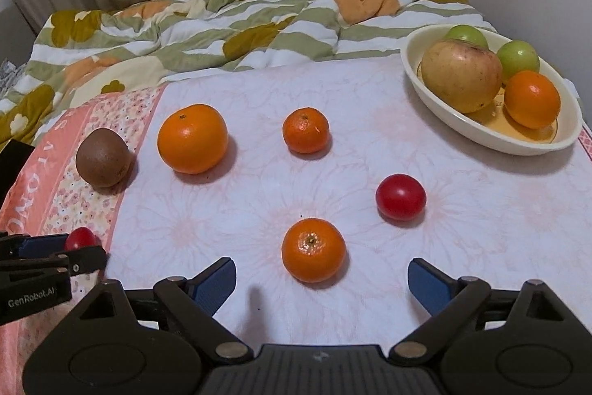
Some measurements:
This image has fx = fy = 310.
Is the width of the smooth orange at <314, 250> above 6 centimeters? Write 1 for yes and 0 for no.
0
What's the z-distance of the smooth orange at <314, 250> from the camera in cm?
Approximately 16.2 centimeters.
